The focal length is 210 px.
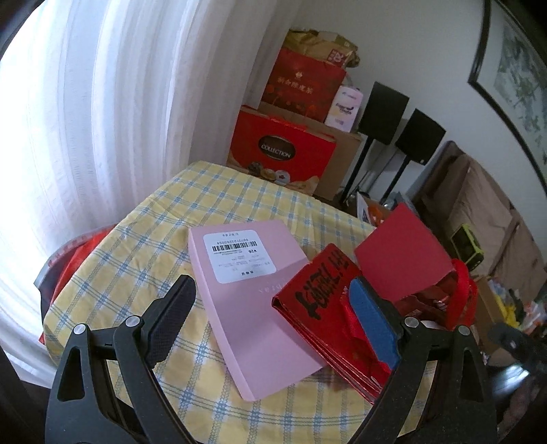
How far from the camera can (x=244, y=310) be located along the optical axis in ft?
0.521

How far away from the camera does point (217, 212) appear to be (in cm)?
30.1

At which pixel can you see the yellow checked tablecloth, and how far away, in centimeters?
(239, 195), 34.8 centimeters

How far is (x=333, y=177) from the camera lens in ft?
2.403

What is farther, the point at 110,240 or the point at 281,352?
the point at 110,240

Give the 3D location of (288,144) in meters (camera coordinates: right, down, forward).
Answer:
(0.051, -0.226, 0.605)

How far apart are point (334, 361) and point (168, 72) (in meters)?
0.438

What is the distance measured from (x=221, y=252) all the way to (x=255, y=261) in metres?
0.034

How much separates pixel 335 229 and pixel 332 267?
0.155m

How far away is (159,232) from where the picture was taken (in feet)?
0.789

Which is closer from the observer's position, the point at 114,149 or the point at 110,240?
the point at 110,240

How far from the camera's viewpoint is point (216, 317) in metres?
0.152

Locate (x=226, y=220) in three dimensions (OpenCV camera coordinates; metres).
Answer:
(-0.065, 0.000, 0.294)

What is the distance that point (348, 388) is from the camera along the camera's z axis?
0.501 feet

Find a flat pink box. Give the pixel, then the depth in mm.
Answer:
[259,304], 167 mm

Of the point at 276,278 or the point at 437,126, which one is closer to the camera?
the point at 276,278

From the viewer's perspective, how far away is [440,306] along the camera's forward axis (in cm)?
14.1

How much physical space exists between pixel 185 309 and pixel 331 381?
16.7 centimetres

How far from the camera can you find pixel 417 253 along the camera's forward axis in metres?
0.182

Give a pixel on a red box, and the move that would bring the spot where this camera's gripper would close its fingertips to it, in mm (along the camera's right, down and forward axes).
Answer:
(403, 256), offset (147, 6, 70)
